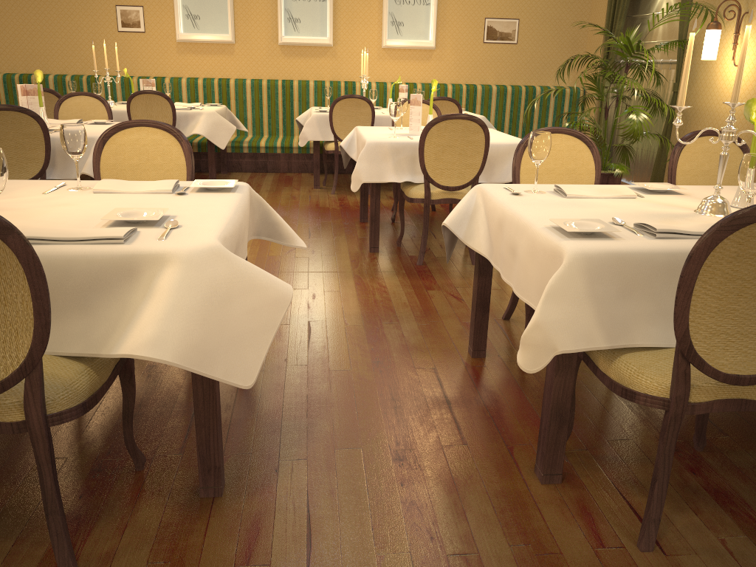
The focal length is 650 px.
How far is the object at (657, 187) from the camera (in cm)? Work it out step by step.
Opposite edges: (633, 185), (680, 188)
Actual size ≈ 19.1 cm
Apparent size = √((680 - 633)² + (188 - 185)²) = 47 px
Distance = focal length · actual size / apparent size = 650 · 19.1 / 47 = 264.1 cm
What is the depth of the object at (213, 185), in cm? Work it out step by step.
Opposite edges: (191, 184), (236, 184)
Actual size ≈ 16.8 cm
Apparent size = 236 - 191 = 45 px
Distance = focal length · actual size / apparent size = 650 · 16.8 / 45 = 242.7 cm
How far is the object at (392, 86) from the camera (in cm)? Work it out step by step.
Opposite edges: (400, 77), (387, 107)
Actual size ≈ 35.1 cm
Apparent size = √((400 - 387)² + (107 - 77)²) = 33 px
Distance = focal length · actual size / apparent size = 650 · 35.1 / 33 = 691.4 cm
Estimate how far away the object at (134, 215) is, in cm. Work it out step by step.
Opposite edges: (106, 214), (163, 214)
Actual size ≈ 16.7 cm
Apparent size = 163 - 106 = 57 px
Distance = focal length · actual size / apparent size = 650 · 16.7 / 57 = 190.4 cm
